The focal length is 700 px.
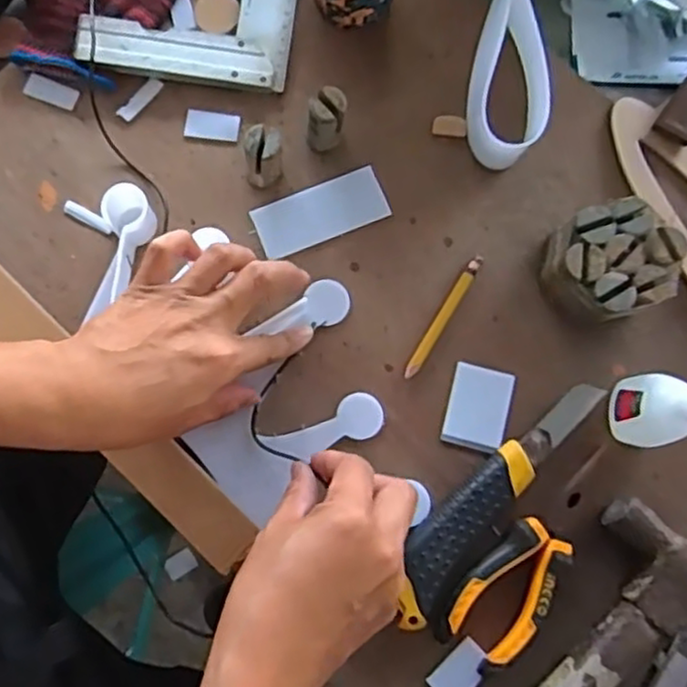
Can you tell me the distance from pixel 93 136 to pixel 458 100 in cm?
26.5

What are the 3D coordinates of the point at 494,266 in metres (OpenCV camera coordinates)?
(0.102, -0.054, 0.500)

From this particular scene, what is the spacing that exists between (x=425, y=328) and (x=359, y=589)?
0.631 ft

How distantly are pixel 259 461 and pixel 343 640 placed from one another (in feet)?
0.446

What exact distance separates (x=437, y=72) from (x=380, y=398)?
0.795 feet

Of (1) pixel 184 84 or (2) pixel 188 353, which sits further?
(1) pixel 184 84

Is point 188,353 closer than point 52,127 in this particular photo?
Yes

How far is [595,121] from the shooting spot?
1.713 ft

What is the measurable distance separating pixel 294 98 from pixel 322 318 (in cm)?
16.2

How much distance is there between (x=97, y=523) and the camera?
85.7 cm

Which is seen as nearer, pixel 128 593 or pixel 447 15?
pixel 447 15

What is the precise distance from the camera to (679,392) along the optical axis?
433 millimetres

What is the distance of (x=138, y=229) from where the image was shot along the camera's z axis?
1.489ft

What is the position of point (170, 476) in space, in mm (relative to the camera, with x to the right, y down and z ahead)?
(-113, 86, 447)

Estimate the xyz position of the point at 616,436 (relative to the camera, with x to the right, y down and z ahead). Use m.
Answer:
(0.175, 0.060, 0.483)

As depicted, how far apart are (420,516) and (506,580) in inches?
2.48

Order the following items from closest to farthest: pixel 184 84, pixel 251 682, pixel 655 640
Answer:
pixel 251 682 → pixel 655 640 → pixel 184 84

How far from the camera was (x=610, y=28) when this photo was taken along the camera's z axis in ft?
1.789

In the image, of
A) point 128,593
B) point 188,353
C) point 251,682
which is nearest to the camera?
point 251,682

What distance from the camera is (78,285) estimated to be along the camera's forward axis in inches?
18.68

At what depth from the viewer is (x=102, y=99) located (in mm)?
488

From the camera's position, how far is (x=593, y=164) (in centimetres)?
51.7

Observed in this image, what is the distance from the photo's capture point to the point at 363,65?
512mm
